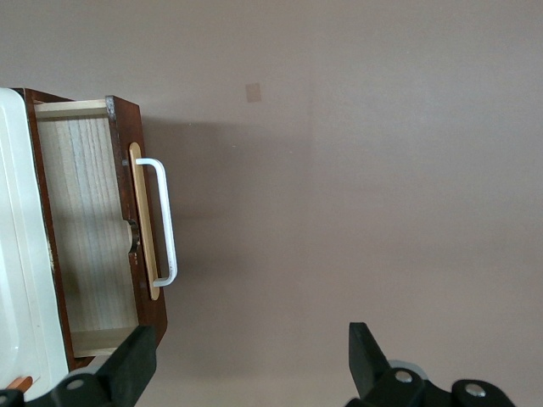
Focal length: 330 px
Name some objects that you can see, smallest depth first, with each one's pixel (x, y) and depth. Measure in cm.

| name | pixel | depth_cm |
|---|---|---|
| white plastic tray | [31, 342] | 34.5 |
| brown wooden drawer cabinet | [98, 223] | 41.8 |

